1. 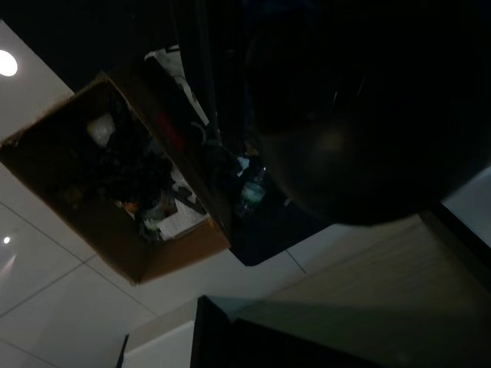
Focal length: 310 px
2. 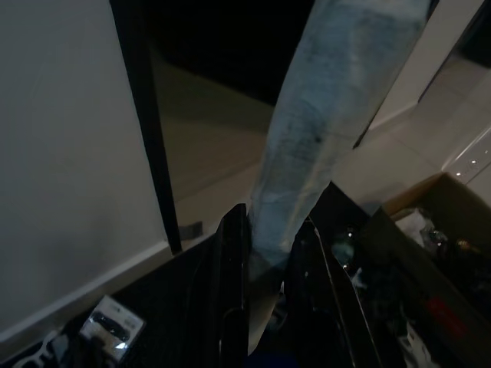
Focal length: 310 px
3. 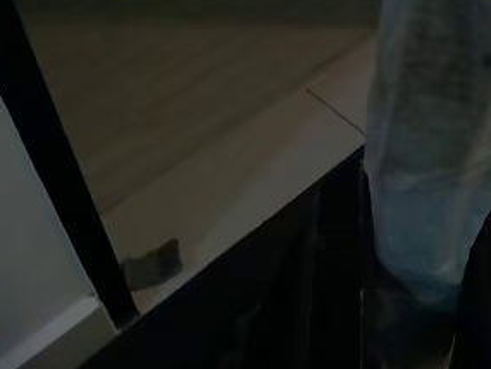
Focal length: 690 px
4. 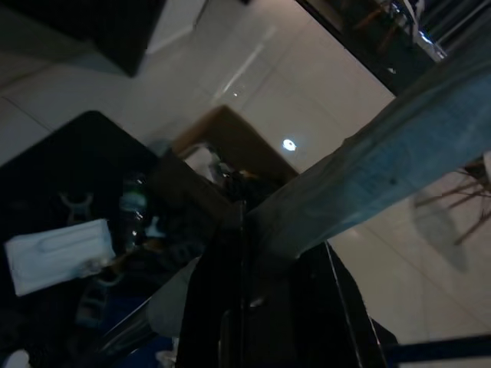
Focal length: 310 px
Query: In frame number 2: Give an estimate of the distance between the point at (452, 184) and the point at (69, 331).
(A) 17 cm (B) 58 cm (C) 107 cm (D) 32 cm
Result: C
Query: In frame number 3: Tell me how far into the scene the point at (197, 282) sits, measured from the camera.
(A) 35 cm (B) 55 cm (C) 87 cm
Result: C
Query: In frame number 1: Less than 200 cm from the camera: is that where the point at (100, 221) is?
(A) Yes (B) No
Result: A
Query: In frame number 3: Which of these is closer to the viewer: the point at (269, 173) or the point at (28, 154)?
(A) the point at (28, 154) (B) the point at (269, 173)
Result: A
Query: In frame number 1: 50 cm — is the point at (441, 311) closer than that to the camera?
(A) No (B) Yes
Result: A
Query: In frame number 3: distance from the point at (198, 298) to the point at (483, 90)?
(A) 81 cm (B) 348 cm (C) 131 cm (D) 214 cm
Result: A
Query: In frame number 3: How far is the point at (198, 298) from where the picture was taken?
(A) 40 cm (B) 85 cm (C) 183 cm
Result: B
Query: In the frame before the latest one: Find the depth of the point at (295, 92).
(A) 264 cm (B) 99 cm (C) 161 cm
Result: B
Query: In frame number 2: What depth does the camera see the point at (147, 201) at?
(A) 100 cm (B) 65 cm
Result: B
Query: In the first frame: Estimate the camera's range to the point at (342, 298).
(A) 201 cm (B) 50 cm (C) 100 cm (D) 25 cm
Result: C
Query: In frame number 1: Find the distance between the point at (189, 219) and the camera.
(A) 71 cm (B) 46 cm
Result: A
